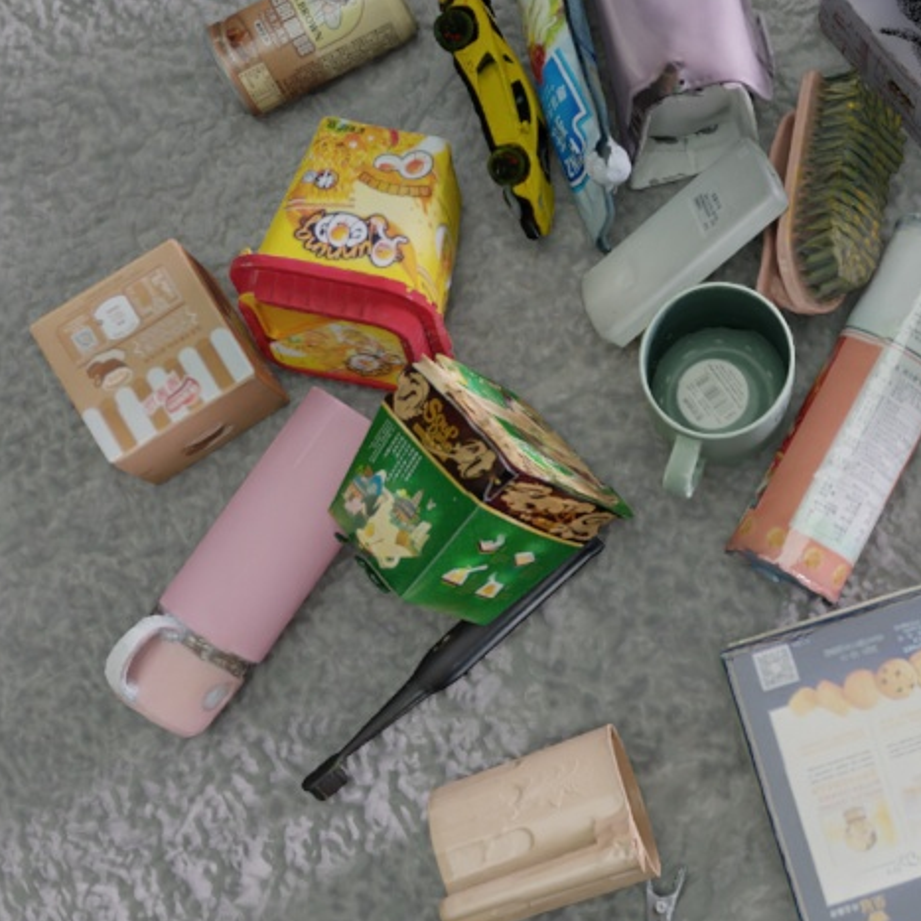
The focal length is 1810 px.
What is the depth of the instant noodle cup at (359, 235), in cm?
101.7
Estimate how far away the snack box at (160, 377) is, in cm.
101.7
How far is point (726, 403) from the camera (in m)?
0.949
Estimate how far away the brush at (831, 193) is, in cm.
102.2
